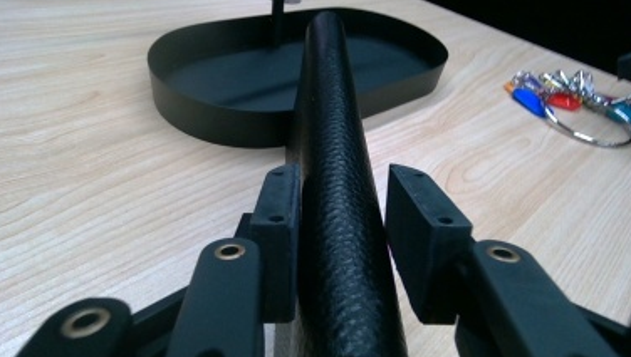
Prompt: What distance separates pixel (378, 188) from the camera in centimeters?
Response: Pixel (378, 188) sits about 24.2 centimetres away.

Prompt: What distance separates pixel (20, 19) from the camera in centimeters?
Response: Pixel (20, 19) sits about 34.2 centimetres away.

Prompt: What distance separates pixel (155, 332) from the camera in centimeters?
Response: Pixel (155, 332) sits about 6.3 centimetres away.

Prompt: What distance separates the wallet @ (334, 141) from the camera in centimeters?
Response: The wallet @ (334, 141) sits about 13.2 centimetres away.

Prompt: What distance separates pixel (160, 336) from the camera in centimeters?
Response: Pixel (160, 336) sits about 6.4 centimetres away.

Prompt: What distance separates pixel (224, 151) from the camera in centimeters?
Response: Pixel (224, 151) sits about 24.5 centimetres away.

